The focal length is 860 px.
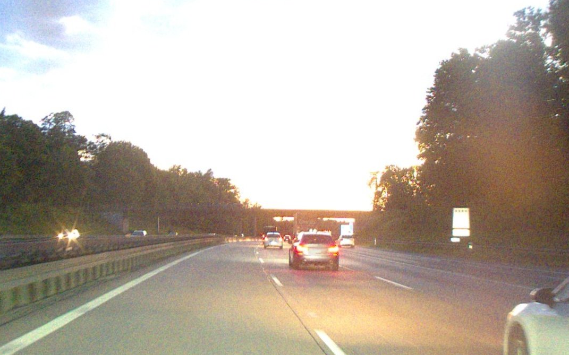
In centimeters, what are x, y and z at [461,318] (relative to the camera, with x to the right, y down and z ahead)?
(315, 241, 1545)

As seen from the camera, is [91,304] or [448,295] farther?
[448,295]

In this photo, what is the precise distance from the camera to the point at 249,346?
1096 cm

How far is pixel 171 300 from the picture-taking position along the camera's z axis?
58.4 feet

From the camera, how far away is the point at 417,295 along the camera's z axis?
828 inches

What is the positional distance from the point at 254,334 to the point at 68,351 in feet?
9.92

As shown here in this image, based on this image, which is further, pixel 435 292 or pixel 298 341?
pixel 435 292

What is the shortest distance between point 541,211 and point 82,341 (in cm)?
5351

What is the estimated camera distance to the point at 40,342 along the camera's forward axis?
10.9 m

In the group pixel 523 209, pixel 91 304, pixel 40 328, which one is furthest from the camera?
pixel 523 209

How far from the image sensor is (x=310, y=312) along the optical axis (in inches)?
620

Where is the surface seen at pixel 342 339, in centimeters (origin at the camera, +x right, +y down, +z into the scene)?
(82, 216, 1193)

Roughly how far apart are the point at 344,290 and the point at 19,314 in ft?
31.5

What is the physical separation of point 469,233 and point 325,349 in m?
60.4

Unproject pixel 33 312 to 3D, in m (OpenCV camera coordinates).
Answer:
(-4.42, 2.27, 14.81)

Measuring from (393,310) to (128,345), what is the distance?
7.09 metres

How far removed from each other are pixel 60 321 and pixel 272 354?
4.55 metres

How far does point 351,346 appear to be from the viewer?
1108cm

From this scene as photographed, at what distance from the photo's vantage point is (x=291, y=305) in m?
17.2

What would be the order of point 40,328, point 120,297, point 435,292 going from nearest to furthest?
point 40,328 < point 120,297 < point 435,292

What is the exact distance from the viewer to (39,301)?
1752cm

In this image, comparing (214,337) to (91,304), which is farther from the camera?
(91,304)

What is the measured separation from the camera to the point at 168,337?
11.8m
